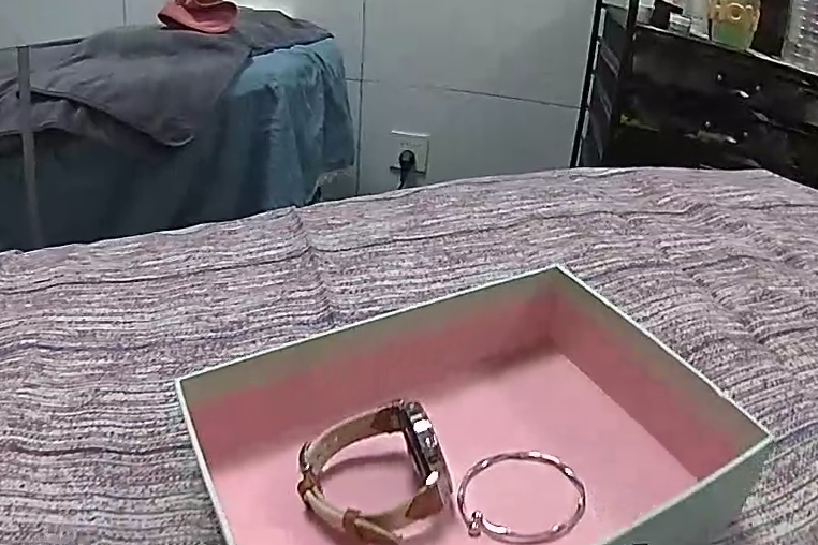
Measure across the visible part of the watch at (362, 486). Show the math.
True span ≈ 5.7 cm
Opposite edges: (307, 508), (442, 455)
Span in the image = √((442 - 307)² + (508 - 455)²) = 145 px
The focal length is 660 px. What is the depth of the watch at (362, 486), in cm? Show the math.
Depth = focal length · true span / span in the image = 660 · 5.7 / 145 = 25.9 cm
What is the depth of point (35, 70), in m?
0.829
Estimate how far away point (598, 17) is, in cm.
112.8
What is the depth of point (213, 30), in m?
0.856
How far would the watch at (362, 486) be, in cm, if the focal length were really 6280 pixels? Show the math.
Depth = focal length · true span / span in the image = 6280 · 5.7 / 145 = 246.9 cm
